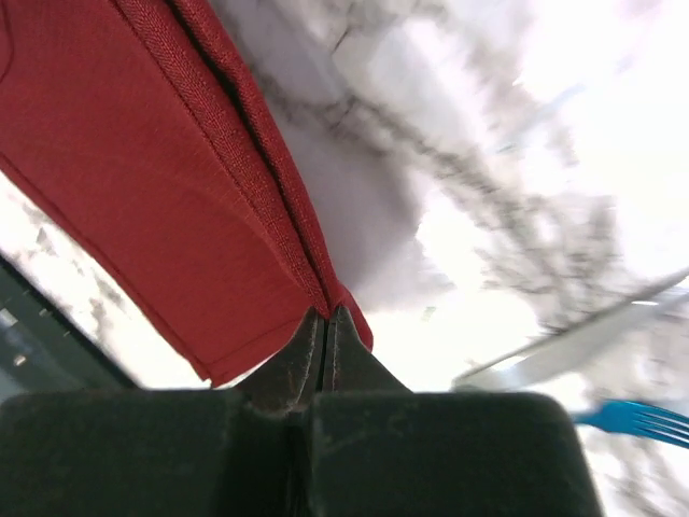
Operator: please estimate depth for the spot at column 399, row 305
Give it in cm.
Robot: 24.6 cm.
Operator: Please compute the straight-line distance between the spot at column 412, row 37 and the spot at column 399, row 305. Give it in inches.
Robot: 5.4 in.
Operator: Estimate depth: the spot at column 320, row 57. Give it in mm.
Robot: 198 mm.
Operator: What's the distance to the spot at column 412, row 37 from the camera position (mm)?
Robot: 182 mm.
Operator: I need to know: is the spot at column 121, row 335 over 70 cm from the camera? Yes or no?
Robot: No.
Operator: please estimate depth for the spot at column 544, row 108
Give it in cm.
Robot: 17.9 cm.
